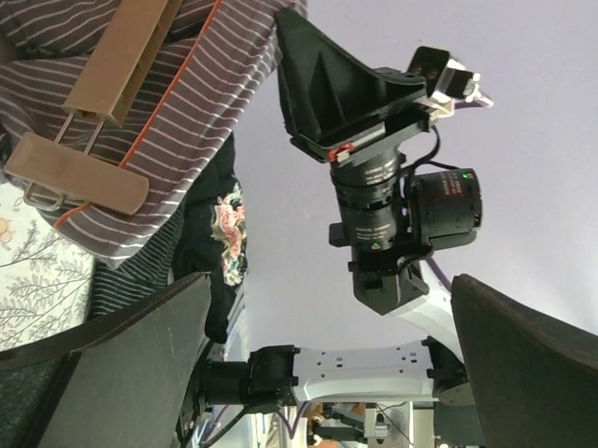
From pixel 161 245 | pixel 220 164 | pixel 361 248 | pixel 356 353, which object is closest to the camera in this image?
pixel 361 248

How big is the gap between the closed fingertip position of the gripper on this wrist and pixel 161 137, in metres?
0.11

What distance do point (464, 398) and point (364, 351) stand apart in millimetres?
149

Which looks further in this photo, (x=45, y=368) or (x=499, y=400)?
(x=499, y=400)

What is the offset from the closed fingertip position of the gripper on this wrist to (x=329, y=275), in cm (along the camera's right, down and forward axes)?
(5.8, 9.5, 74.4)

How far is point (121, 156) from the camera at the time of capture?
20.1 centimetres

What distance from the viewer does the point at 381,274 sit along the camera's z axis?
14.42 inches

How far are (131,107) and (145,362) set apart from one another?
5.87 inches

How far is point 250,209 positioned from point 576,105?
0.70m

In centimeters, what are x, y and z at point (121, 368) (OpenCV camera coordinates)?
(-3.9, 3.2, 9.1)

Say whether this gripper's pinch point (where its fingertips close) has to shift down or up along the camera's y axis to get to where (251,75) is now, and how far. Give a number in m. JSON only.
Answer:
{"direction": "up", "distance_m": 0.102}

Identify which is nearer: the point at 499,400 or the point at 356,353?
the point at 499,400

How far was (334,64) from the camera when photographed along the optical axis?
0.869ft

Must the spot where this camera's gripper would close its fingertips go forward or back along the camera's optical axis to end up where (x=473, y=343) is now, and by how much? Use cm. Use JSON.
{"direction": "back", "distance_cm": 3.0}

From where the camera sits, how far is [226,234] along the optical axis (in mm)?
690

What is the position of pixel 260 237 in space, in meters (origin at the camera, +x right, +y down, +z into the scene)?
(-0.081, 0.029, 0.876)

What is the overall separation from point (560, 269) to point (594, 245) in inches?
3.58

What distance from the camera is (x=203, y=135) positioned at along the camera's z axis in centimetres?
20.6

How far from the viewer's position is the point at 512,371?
0.301 feet

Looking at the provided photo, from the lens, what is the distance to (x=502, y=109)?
0.78 m

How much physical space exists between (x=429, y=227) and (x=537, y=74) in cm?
62.7

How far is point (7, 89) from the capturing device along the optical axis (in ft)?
0.76

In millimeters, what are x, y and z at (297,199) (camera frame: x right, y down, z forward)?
(-1, -52, 849)

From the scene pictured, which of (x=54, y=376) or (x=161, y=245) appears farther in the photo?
(x=161, y=245)

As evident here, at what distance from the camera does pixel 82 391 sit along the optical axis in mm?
78

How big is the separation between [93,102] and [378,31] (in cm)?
69.0

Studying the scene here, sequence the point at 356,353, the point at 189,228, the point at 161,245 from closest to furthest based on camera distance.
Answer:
the point at 161,245 < the point at 189,228 < the point at 356,353
